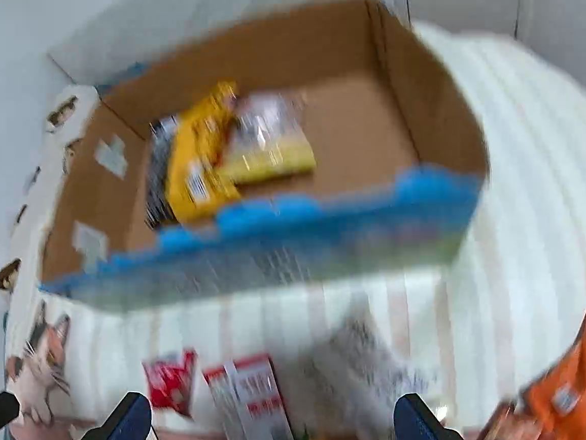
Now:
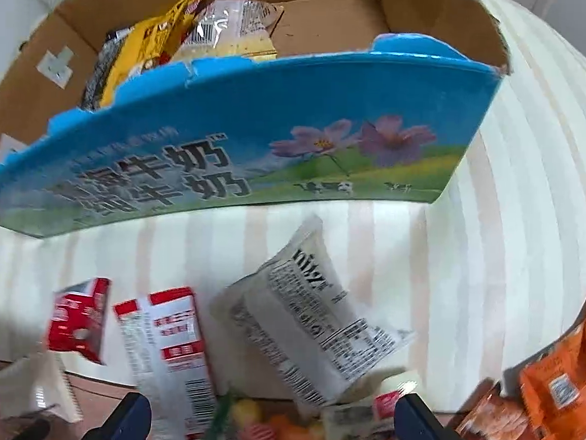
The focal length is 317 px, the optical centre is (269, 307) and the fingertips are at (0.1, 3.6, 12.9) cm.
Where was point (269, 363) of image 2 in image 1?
[336, 409]
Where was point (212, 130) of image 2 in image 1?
[285, 245]
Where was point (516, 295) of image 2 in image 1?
[521, 332]
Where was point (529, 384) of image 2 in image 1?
[539, 397]
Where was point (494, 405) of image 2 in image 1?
[512, 418]
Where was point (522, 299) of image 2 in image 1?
[526, 334]
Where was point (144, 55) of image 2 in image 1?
[198, 151]
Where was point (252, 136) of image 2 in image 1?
[313, 247]
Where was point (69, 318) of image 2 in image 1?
[163, 383]
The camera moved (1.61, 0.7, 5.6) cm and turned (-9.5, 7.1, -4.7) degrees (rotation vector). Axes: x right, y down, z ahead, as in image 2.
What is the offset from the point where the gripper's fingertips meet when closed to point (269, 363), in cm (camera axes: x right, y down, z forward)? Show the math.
Same point in image 1: (336, 409)
Lens distortion: too large to triangulate
Depth ≈ 18.0 cm
Right of the camera = (x - centre x) · depth / focal length = (269 - 269) · 18.0 / 317 = 0.0 cm
Down from the camera = (y - centre y) · depth / focal length = (363 - 307) · 18.0 / 317 = 3.2 cm
From the fingertips = (right, down, depth) - fingertips = (0.0, 3.2, 18.0) - (0.1, 3.6, 12.9) = (-0.1, -0.4, 5.1) cm
If I closed now, would that point be between the fingertips? no
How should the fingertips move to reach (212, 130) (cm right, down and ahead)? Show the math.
Same point in image 1: (285, 245)
Lens distortion: too large to triangulate
Depth ≈ 11.4 cm
Right of the camera ≈ -2.3 cm
Down from the camera ≈ -7.3 cm
From the fingertips = (right, down, depth) - fingertips = (-2.3, -7.3, 11.4) - (0.1, 3.6, 12.9) = (-2.4, -10.9, -1.5) cm
If I closed now, would that point be between the fingertips? no
